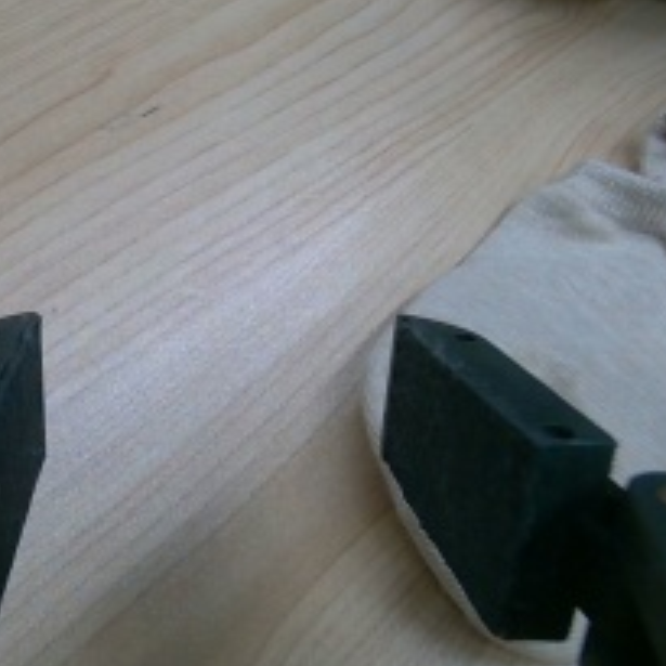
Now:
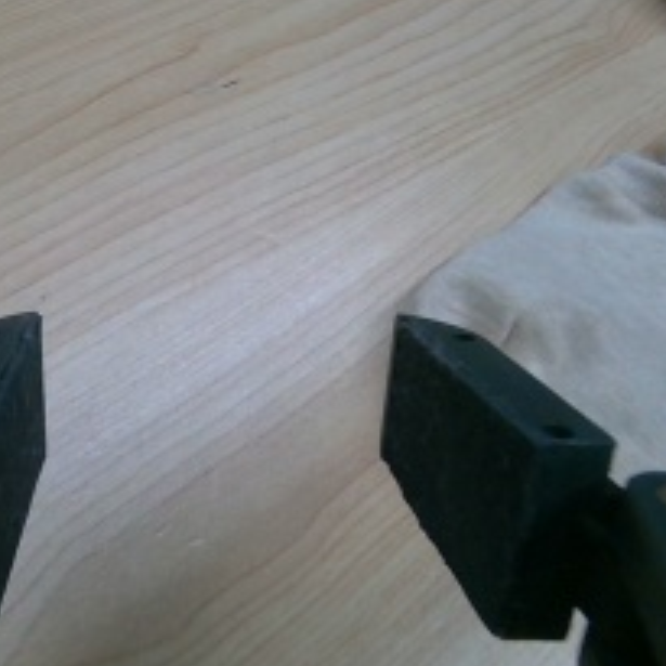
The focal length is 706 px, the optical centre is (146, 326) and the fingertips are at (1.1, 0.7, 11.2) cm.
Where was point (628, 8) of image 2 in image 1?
out of view
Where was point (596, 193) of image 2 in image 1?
[563, 208]
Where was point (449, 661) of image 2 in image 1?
out of view
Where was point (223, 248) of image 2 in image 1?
[150, 313]
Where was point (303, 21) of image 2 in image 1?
[229, 29]
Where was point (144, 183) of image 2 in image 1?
[57, 241]
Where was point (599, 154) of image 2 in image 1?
[563, 160]
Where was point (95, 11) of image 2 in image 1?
out of view
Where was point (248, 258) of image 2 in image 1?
[179, 322]
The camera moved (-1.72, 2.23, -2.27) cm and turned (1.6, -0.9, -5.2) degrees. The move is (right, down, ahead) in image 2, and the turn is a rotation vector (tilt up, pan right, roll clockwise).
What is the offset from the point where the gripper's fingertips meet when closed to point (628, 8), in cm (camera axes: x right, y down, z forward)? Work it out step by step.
Same point in image 1: out of view, so can't triangulate
Depth ~ 25.5 cm
Right of the camera ~ 17.7 cm
Down from the camera ~ -11.7 cm
From the fingertips = (right, down, depth) - fingertips = (17.7, -11.7, 25.5) - (1.1, 0.7, 11.2) = (16.6, -12.4, 14.3) cm
If I closed now, would that point be between the fingertips? no
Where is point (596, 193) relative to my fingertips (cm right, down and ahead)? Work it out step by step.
Same point in image 1: (563, 208)
Lens distortion: small
Corrected for the turn = (563, 208) rotated by (-1.6, 0.9, 5.2) degrees = (585, 266)
Shift in y = 266 - 193 = 73 px
Pixels from centre = 266 - 326 = -60 px
Depth = (focal length * move down - pixels from centre * move ahead) / shift = (706 * 2.23 - (-60) * (-2.27)) / 73 = (1574.38 - 136.2) / 73 = 1438.18 / 73 = 19.7 cm
Right of the camera ~ 12.7 cm
Down from the camera ~ -3.8 cm
From the fingertips = (right, down, depth) - fingertips = (12.7, -3.8, 19.7) - (1.1, 0.7, 11.2) = (11.6, -4.5, 8.5) cm
If I closed now, would that point be between the fingertips? no
